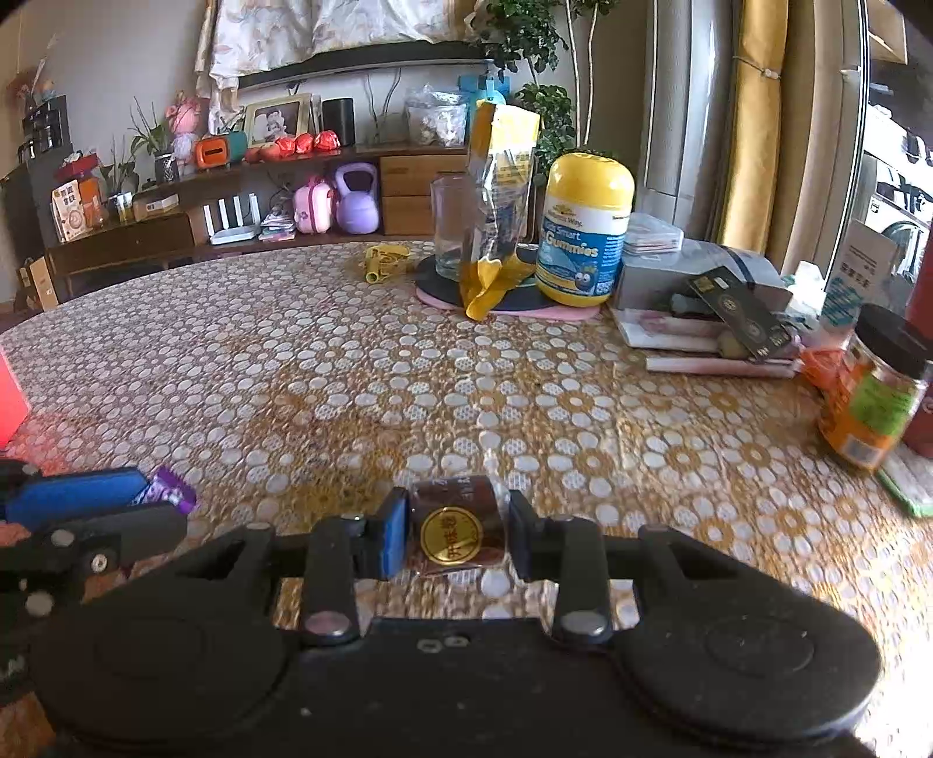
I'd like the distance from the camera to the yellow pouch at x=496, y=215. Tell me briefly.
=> It's about 26.5 cm away.
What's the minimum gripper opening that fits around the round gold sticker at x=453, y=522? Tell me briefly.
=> Around 1.7 cm across.
